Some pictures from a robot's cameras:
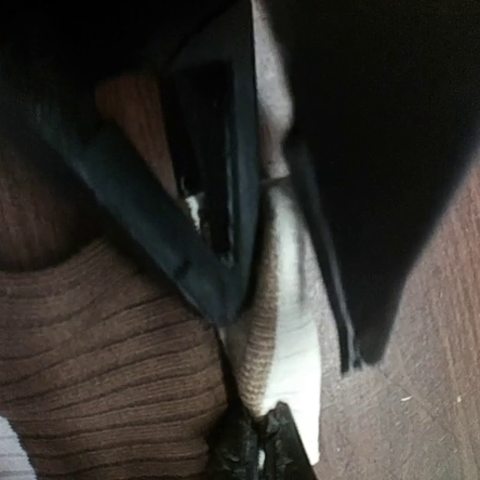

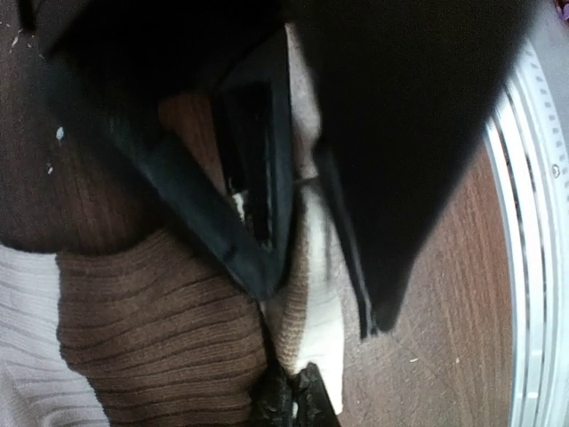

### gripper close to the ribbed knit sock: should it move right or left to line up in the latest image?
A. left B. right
A

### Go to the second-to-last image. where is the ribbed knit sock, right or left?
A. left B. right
A

